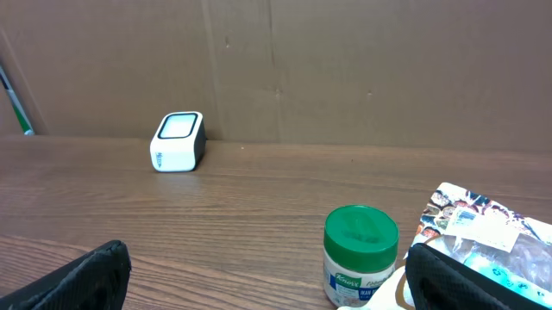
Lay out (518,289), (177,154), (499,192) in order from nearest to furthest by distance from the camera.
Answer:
(518,289) → (499,192) → (177,154)

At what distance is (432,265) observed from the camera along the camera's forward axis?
0.080 metres

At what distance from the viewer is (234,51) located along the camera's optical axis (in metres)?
0.596

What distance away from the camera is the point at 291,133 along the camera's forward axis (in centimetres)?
64.3

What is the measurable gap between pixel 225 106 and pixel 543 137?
634 millimetres

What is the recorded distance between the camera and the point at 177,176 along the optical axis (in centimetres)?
54.1

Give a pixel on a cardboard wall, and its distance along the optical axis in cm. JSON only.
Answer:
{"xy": [345, 59], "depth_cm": 54.6}

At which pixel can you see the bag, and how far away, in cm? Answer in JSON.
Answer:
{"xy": [483, 226], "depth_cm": 24.3}

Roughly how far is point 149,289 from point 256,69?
454 mm

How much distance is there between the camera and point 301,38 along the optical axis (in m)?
0.550

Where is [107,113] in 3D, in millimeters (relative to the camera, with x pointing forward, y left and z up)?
(772, 460, 113)

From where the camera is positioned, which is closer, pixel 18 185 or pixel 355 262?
pixel 355 262

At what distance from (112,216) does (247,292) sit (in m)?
0.271

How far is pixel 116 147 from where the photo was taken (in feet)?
2.319

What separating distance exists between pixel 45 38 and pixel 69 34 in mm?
86

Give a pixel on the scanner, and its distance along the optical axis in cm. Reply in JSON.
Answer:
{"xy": [178, 141], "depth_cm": 54.4}

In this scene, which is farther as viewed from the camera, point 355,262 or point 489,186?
point 489,186

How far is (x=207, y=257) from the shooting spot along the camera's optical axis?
34.4cm

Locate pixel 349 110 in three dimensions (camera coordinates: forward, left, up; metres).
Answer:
(0.586, -0.160, 0.091)

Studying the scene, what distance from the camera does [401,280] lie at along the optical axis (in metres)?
0.227

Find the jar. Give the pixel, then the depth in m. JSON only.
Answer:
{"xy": [360, 257], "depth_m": 0.228}
